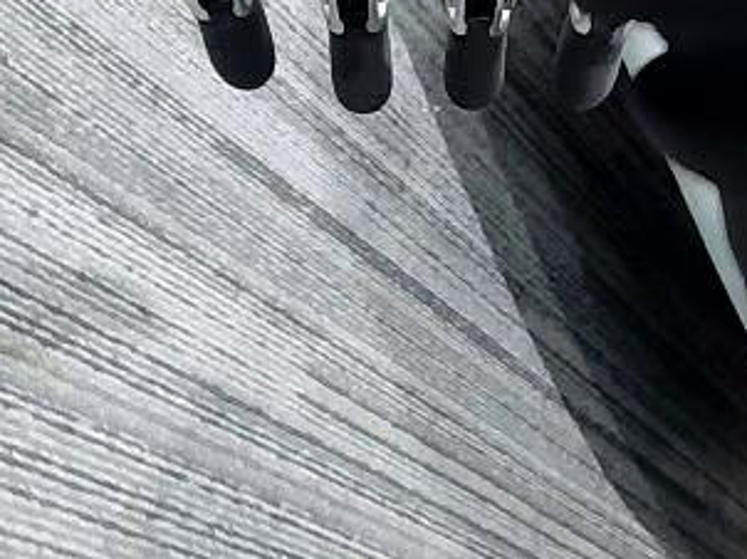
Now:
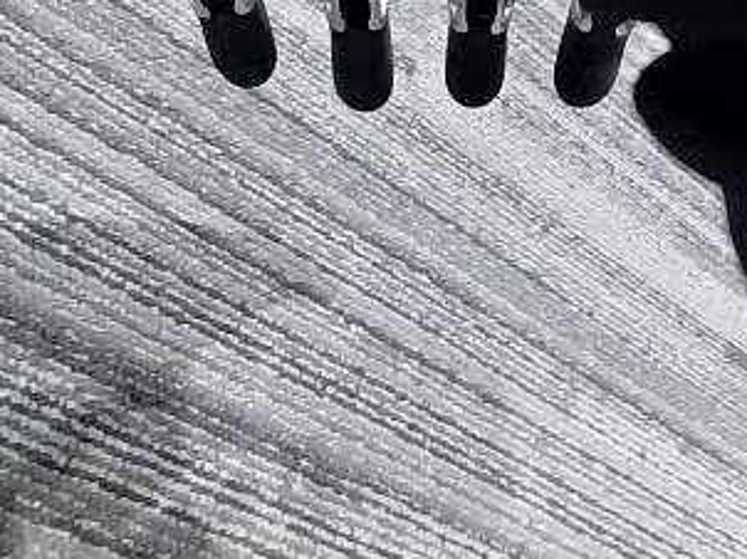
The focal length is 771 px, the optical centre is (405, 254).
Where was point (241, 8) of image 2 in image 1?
on the gripper
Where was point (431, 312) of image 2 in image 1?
out of view
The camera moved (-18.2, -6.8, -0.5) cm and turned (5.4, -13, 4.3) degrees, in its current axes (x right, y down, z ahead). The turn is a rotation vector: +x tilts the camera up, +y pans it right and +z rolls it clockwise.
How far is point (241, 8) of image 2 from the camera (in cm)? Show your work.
Same point in image 1: it moves with the camera, so can't triangulate
Depth by eye ≈ 14.7 cm
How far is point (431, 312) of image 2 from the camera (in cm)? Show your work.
Same point in image 1: out of view, so can't triangulate
Depth by eye ≈ 30.4 cm
